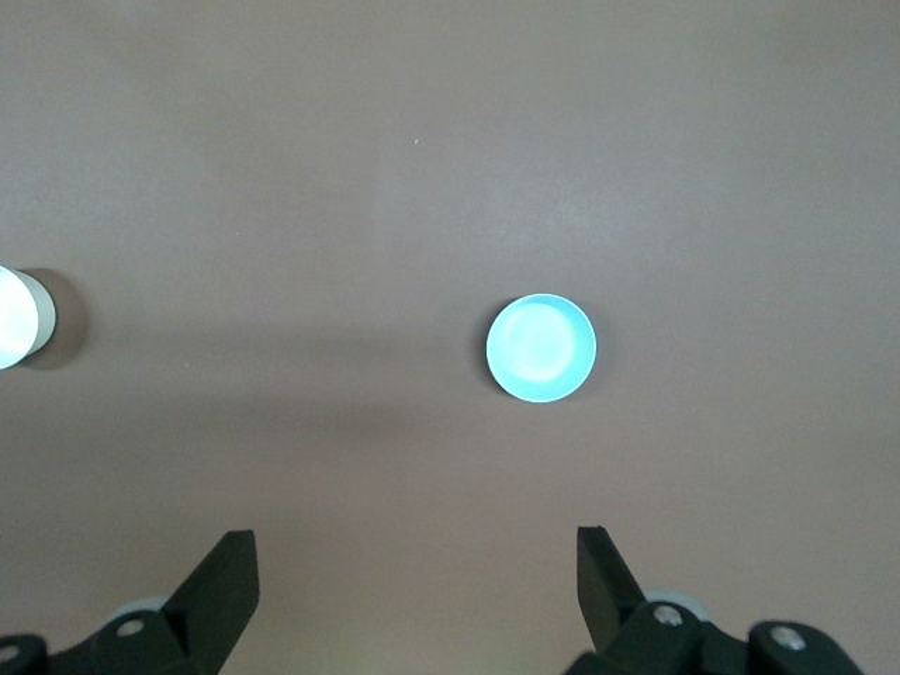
Q1. Ignore everything else; how wide is the blue bowl?
(A) 9.9 in
(B) 20.2 in
(C) 2.4 in
(D) 4.8 in
A1. (D)

Q2. How far back from the lens is the blue bowl?
(A) 9.0 in
(B) 15.0 in
(C) 25.0 in
(D) 5.4 in
A2. (C)

